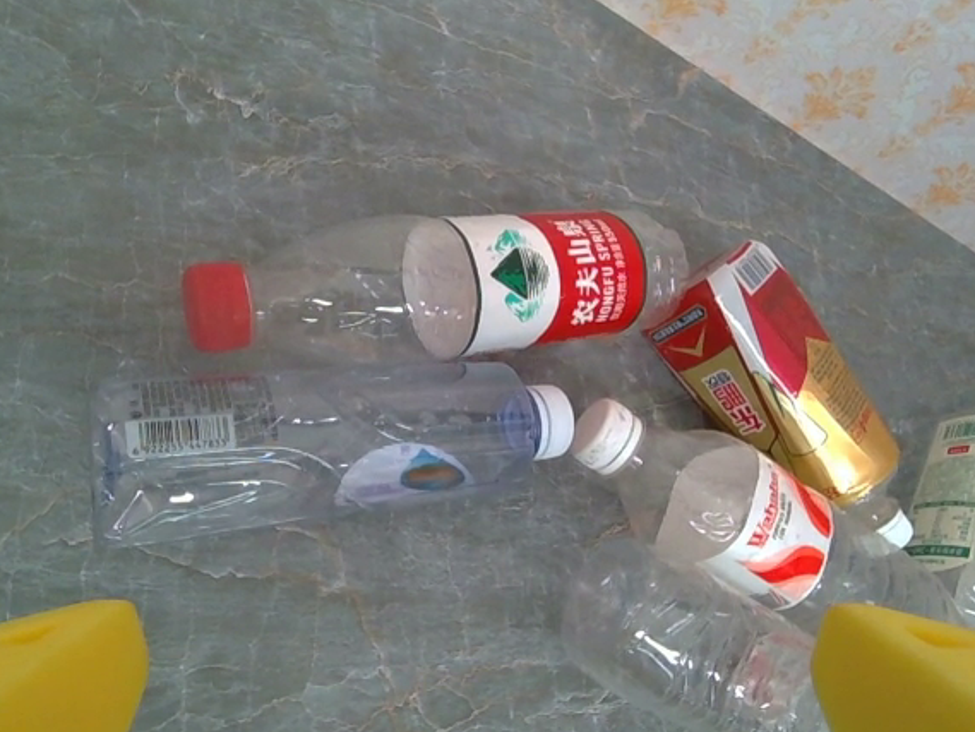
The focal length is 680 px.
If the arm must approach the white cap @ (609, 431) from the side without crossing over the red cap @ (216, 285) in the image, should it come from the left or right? right
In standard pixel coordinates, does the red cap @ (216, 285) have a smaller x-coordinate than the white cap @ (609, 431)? yes
